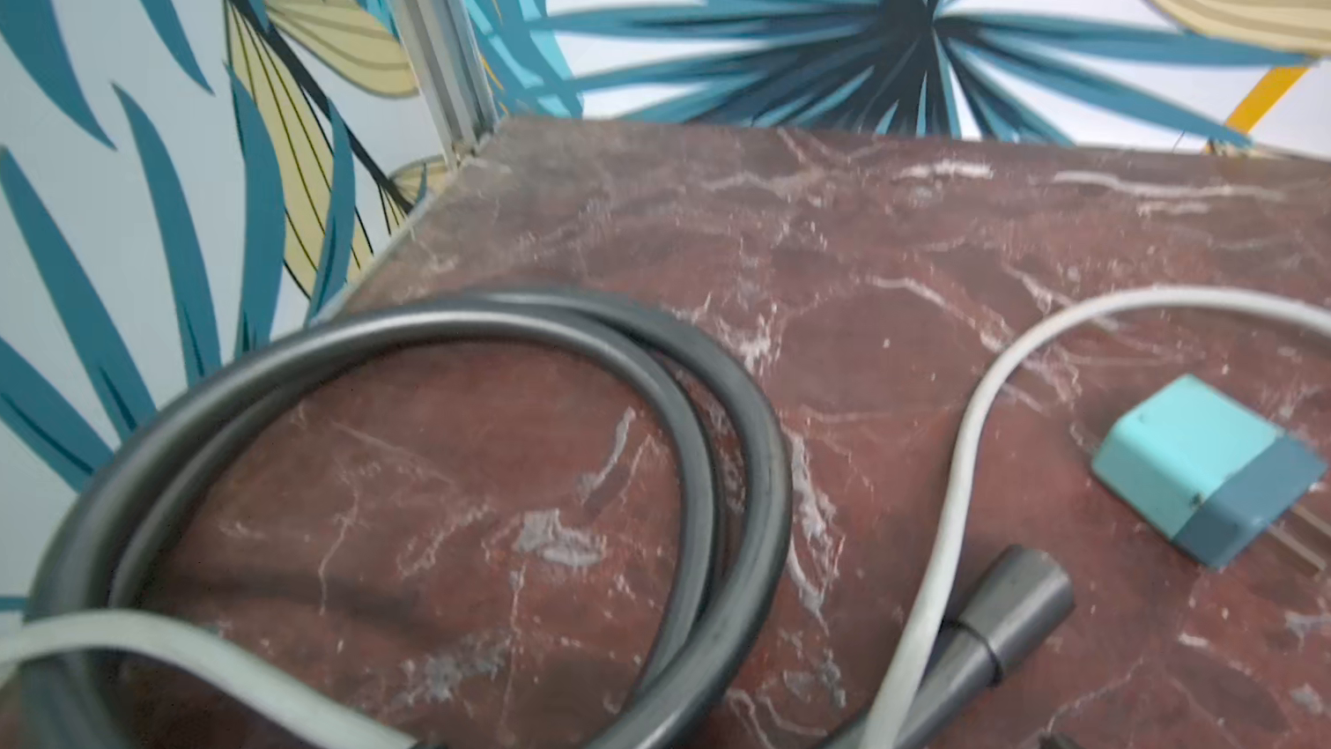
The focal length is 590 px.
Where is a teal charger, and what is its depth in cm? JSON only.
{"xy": [1208, 470], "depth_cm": 17.4}
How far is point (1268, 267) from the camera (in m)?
0.279
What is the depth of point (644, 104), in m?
0.420
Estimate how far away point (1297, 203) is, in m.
0.311
